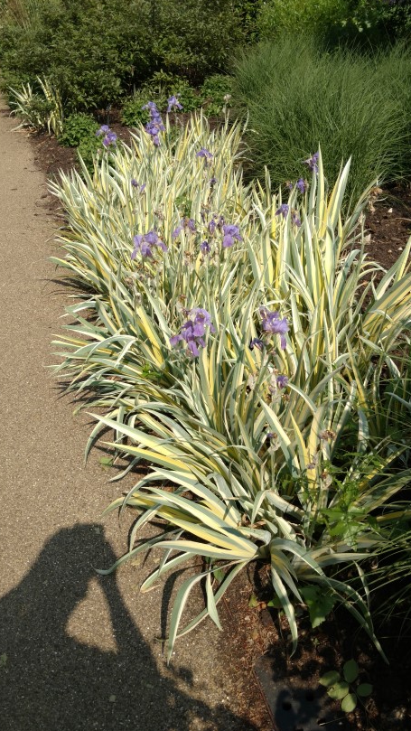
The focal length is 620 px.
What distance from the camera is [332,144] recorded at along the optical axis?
13.0ft

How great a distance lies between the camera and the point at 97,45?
6671mm

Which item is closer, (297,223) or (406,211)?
(297,223)

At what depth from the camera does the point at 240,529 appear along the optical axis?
6.75 ft

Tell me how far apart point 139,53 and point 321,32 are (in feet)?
6.71

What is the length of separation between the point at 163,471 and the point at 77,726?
797 mm

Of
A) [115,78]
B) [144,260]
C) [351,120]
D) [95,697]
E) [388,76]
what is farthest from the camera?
[115,78]

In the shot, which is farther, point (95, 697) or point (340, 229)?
point (340, 229)

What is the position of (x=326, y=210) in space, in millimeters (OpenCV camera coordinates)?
(650, -830, 3330)

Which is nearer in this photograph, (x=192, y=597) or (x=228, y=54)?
(x=192, y=597)

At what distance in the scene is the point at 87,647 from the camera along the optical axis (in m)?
2.04

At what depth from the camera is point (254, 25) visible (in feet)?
25.6

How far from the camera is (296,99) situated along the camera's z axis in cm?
437

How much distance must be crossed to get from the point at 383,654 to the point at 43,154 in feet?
18.7

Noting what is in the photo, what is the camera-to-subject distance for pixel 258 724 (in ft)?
5.98

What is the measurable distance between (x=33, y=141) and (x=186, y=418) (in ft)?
17.3

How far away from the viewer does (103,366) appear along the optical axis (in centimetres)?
304

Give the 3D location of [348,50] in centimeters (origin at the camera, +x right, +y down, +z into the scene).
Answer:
(136, -301, 591)

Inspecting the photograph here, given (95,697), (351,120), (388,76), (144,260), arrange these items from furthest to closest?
(388,76)
(351,120)
(144,260)
(95,697)

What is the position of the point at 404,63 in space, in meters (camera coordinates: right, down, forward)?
(1.59, -2.41, 4.94)

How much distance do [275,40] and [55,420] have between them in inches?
215

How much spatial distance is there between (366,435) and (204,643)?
0.87m

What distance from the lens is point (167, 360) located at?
2.73 m
